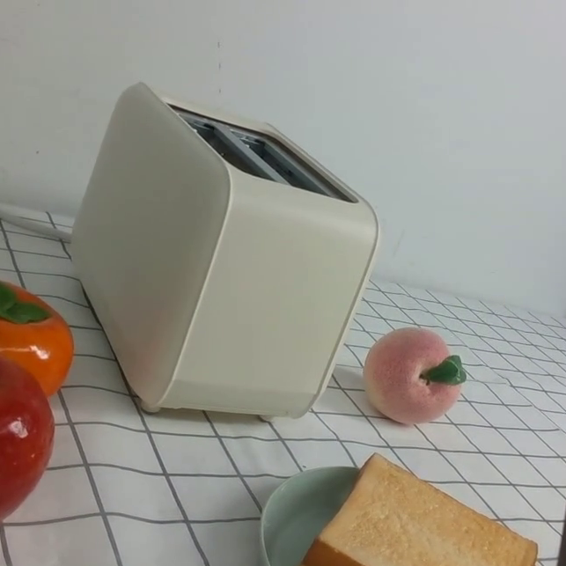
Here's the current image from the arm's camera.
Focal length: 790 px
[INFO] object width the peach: 75 mm
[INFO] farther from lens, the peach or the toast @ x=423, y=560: the peach
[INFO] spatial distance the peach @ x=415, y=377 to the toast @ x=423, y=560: 212 mm
